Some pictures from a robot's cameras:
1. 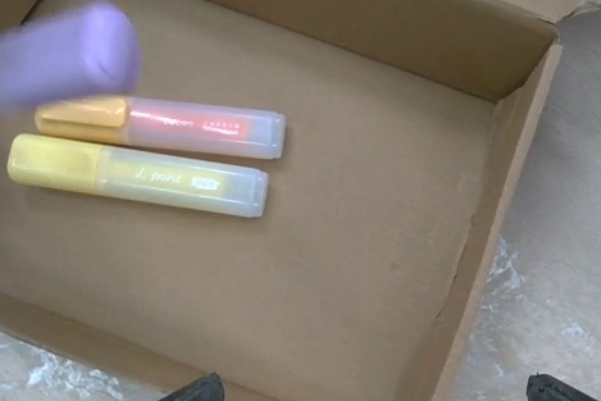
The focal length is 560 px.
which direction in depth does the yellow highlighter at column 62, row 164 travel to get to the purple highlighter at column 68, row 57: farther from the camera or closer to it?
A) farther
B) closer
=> B)
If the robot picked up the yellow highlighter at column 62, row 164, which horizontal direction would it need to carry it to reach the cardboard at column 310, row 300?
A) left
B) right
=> B)
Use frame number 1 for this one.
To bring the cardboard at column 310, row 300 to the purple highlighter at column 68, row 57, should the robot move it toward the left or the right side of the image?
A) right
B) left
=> B)
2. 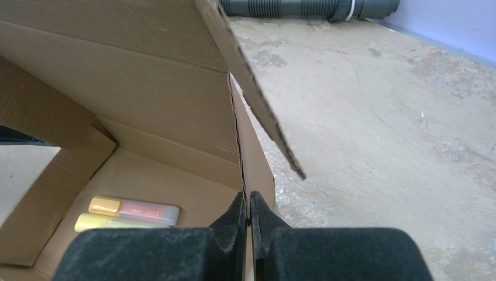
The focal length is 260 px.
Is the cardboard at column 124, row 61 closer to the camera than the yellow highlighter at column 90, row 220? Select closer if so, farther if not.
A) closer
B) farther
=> A)
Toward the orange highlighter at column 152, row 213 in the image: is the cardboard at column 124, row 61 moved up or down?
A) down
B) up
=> A)
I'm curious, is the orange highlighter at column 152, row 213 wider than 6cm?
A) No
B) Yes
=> A)
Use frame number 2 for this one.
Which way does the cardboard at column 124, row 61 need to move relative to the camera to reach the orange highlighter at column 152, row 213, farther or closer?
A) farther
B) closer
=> A)
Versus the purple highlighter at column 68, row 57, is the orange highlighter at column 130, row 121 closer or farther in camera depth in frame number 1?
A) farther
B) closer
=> A)
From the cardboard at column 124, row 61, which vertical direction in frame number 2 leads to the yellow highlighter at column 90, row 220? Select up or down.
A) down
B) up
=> A)
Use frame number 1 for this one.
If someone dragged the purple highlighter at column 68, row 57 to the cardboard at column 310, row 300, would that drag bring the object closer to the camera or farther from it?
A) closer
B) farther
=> B)
